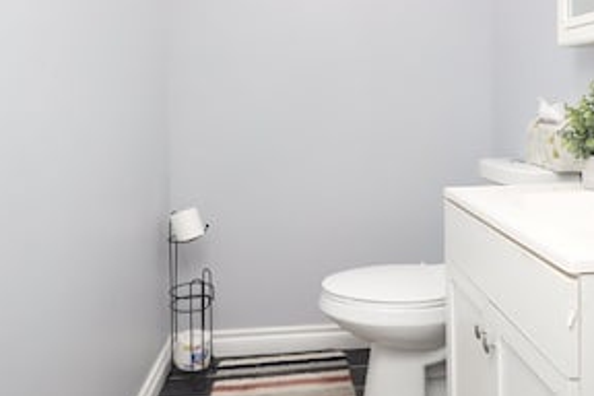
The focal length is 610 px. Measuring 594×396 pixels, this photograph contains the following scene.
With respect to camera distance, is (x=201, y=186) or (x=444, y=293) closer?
(x=444, y=293)

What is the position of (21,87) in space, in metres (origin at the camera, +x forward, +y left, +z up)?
(1.23, 0.53, 0.22)

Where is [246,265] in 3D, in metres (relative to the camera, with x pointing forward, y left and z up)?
(2.66, 0.20, -0.27)

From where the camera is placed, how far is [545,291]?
1025 mm

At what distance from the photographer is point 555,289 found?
0.98m

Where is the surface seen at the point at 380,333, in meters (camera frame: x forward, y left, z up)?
(1.92, -0.26, -0.40)

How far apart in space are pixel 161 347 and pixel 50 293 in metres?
1.19

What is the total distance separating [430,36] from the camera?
2.51 m

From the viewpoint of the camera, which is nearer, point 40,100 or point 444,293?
point 40,100

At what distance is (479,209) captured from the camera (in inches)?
52.9

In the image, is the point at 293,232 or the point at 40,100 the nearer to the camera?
the point at 40,100

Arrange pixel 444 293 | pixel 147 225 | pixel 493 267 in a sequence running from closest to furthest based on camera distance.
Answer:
pixel 493 267 → pixel 444 293 → pixel 147 225

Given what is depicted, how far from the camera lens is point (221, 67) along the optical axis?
8.24ft

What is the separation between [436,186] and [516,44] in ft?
2.29

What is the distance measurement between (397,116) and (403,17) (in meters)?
0.42

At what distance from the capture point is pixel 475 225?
1.40m

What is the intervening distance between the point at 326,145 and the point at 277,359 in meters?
0.91

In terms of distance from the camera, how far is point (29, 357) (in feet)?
4.34

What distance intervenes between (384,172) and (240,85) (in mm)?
707

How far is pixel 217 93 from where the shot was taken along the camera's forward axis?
8.31 ft

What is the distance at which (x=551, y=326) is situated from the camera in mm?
1009

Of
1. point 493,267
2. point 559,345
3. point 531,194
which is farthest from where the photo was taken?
point 531,194

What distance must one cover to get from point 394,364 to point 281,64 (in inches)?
48.9
